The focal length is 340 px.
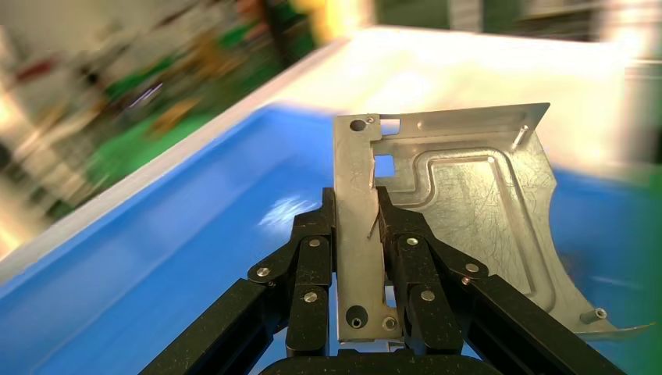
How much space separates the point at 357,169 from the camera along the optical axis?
164 millimetres

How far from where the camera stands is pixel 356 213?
15.2 centimetres
